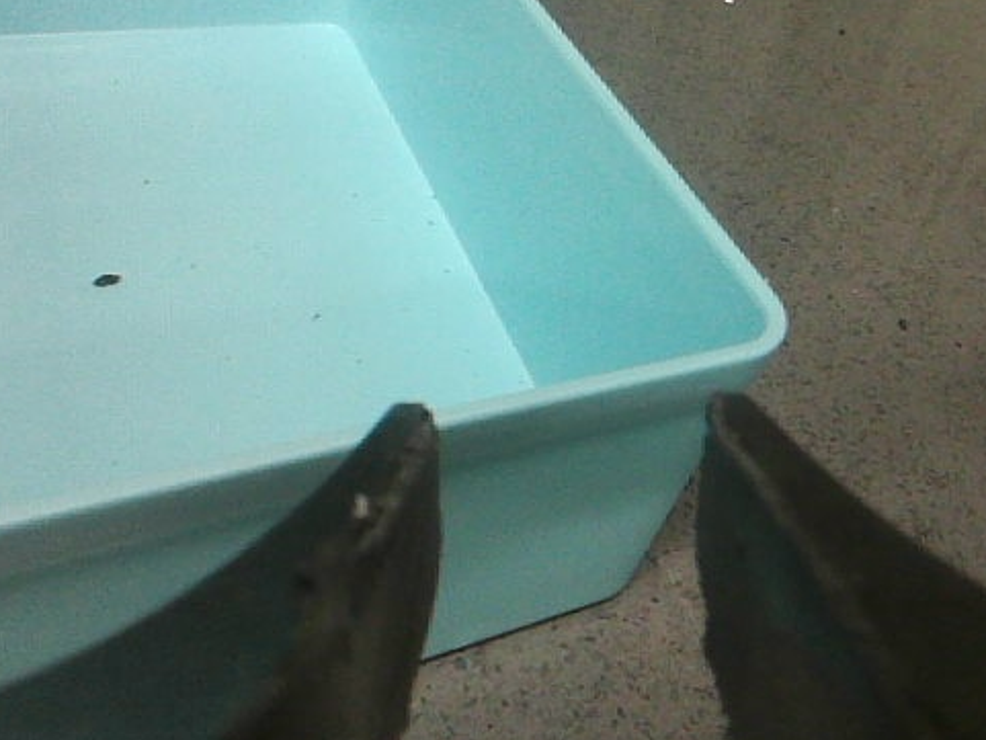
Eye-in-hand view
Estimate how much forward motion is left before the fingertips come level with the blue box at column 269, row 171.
approx. 259 mm

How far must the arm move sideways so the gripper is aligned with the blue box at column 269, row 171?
106 mm left

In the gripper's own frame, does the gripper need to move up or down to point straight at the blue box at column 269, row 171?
down

